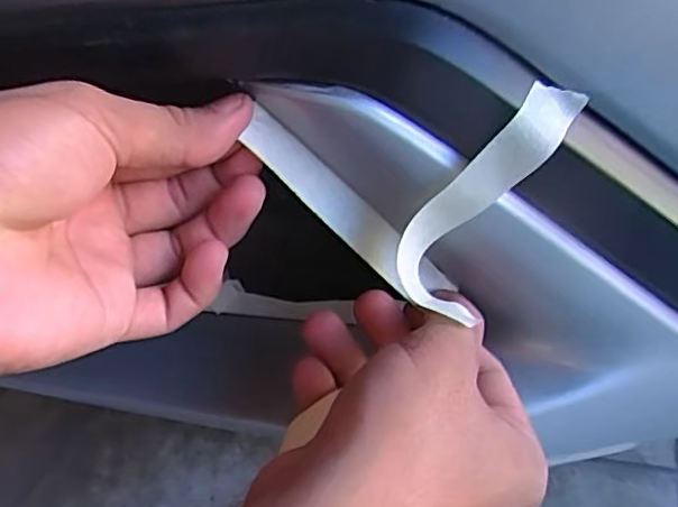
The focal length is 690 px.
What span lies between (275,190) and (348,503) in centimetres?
14.1

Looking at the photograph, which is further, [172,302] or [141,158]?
[172,302]

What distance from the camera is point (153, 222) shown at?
25.5 cm

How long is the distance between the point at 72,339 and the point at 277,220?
122 millimetres

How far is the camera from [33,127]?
17.4cm

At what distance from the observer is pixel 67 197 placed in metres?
0.184

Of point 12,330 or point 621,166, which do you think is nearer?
point 12,330

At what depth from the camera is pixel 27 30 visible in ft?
0.791

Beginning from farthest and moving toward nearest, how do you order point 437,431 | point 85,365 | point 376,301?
point 85,365, point 376,301, point 437,431

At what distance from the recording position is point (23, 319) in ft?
0.584

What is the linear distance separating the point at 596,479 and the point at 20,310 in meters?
0.593

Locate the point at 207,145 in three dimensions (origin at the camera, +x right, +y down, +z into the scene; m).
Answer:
(-0.042, -0.034, 0.219)

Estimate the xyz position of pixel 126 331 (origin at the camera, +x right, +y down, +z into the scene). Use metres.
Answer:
(-0.070, 0.026, 0.230)

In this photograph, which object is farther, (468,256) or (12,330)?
(468,256)

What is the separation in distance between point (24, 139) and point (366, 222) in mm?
128

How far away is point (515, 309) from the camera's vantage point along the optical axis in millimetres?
276

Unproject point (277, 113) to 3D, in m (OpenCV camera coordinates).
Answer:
(-0.021, -0.048, 0.238)

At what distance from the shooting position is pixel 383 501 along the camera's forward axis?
0.184 m

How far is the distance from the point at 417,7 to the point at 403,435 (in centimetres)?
12.4

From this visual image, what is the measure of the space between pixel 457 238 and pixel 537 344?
0.211ft

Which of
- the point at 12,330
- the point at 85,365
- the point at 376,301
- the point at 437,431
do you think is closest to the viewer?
the point at 12,330

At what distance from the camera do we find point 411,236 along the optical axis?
0.242 metres

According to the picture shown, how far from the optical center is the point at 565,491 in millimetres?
625
